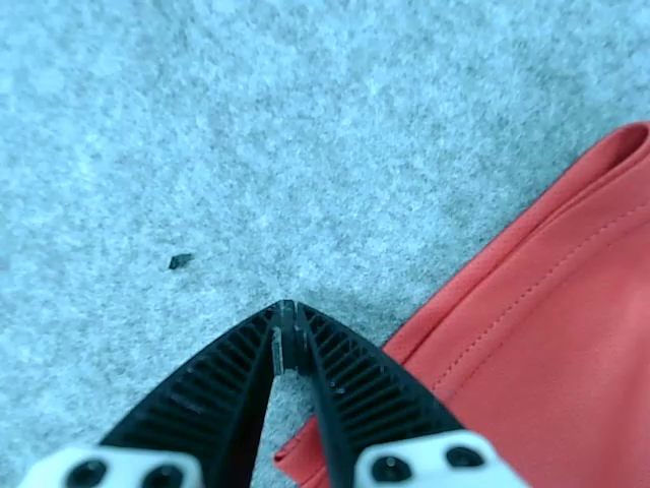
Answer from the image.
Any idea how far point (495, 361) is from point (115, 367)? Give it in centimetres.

10.7 centimetres

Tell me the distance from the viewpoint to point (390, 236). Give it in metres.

0.129 metres

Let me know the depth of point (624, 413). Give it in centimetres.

13.3 centimetres

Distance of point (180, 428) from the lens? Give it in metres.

0.083 metres

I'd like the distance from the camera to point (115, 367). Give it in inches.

5.2 inches

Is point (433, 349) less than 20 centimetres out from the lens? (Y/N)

Y

